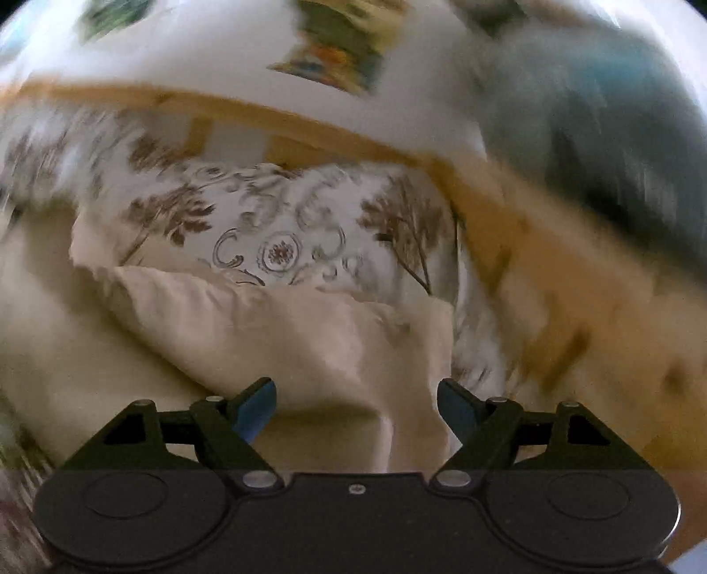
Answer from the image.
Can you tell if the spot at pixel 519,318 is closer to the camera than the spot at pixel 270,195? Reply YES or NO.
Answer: YES
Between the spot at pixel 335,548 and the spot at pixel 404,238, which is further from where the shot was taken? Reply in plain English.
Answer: the spot at pixel 404,238
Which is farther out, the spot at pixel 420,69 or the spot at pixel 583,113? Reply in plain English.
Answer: The spot at pixel 420,69, it's more distant.
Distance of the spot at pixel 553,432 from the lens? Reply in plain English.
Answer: Roughly 2.7 inches from the viewpoint.
